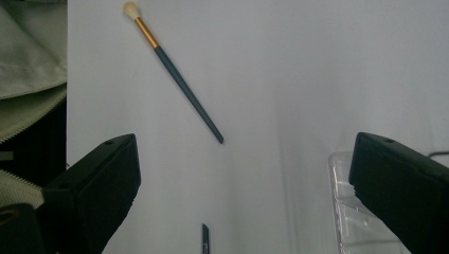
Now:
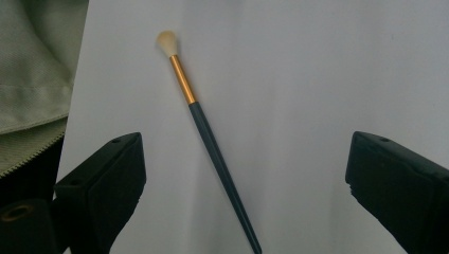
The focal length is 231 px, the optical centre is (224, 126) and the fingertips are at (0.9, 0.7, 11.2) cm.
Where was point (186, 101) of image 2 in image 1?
[152, 46]
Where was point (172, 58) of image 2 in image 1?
[136, 20]
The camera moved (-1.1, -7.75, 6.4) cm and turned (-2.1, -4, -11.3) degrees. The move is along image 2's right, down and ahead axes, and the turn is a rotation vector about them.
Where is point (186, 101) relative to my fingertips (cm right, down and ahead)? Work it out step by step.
Match in image 1: (152, 46)
Lens distortion: small
Corrected for the turn = (152, 46) rotated by (2.1, 4, 11.3) degrees = (186, 27)
Shift in y = 27 − 101 = -74 px
Pixels from centre = 27 − 126 = -99 px
Depth = (focal length × move down − pixels from centre × move ahead) / shift = (231 × (-7.75) − (-99) × 6.4) / (-74) = (-1790.25 − (-633.6)) / (-74) = -1156.65 / (-74) = 15.6 cm
Right of the camera = (x − centre x) × depth / focal length = (186 − 224) × 15.6 / 231 = -2.6 cm
Down from the camera = (y − centre y) × depth / focal length = (101 − 126) × 15.6 / 231 = -1.7 cm
Offset = (right, down, depth) − fingertips = (-2.6, -1.7, 15.6) − (0.9, 0.7, 11.2) = (-3.5, -2.4, 4.4) cm
Between the fingers? no
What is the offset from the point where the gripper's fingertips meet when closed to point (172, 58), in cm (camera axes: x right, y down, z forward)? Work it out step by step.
Match in image 1: (136, 20)
Lens distortion: small
Corrected for the turn = (136, 20) rotated by (2.1, 4, 11.3) degrees = (175, -2)
Shift in y = -2 − 58 = -60 px
Pixels from centre = -2 − 126 = -128 px
Depth = (focal length × move down − pixels from centre × move ahead) / shift = (231 × (-7.75) − (-128) × 6.4) / (-60) = (-1790.25 − (-819.2)) / (-60) = -971.05 / (-60) = 16.2 cm
Right of the camera = (x − centre x) × depth / focal length = (172 − 224) × 16.2 / 231 = -3.6 cm
Down from the camera = (y − centre y) × depth / focal length = (58 − 126) × 16.2 / 231 = -4.8 cm
Offset = (right, down, depth) − fingertips = (-3.6, -4.8, 16.2) − (0.9, 0.7, 11.2) = (-4.5, -5.5, 5.0) cm
Between the fingers? no
